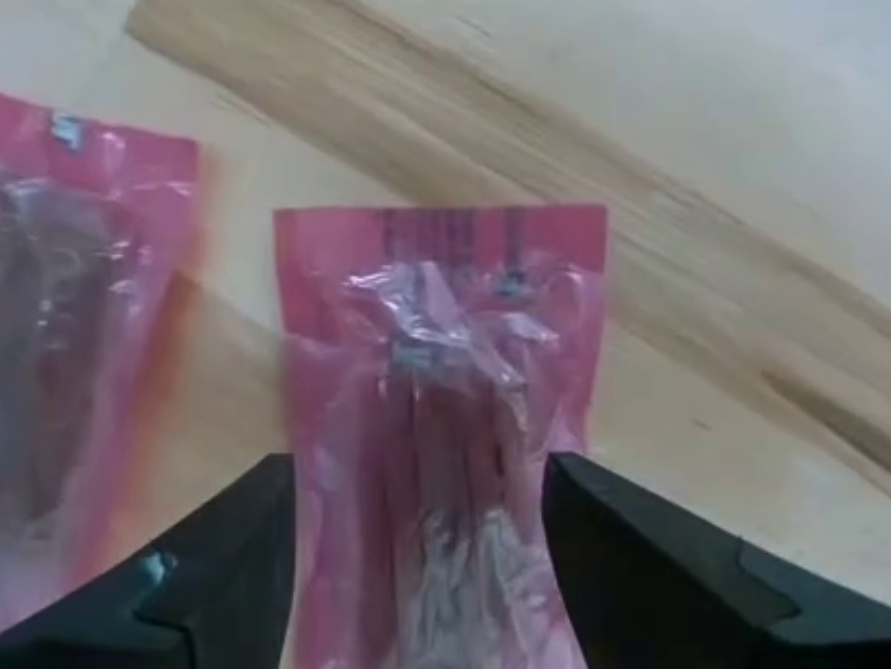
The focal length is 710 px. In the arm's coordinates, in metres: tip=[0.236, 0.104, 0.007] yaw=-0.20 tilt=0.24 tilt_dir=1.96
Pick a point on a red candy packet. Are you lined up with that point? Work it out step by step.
Red candy packet: pixel (37, 234)
Spot straight below the gripper: (444, 465)
Gap right in the image ≈ -0.074 m
Gap up in the image ≈ 0.039 m
Image right, in the arm's axes = (cos(yaw), sin(yaw)) = (cos(-0.20), sin(-0.20)) = (0.980, -0.199)
Image up, in the arm's axes = (-sin(yaw), cos(yaw)) = (0.199, 0.980)
Move = gap right * image right + gap up * image up = -0.074 * (0.980, -0.199) + 0.039 * (0.199, 0.980) = (-0.065, 0.053) m
Goal = tip + move = (0.236, 0.104) + (-0.065, 0.053) = (0.171, 0.157) m
Length of the move = sqrt((-0.065)^2 + 0.053^2) = 0.084 m
Lined up (within 0.02 m)? 0.084 >= 0.02, so no
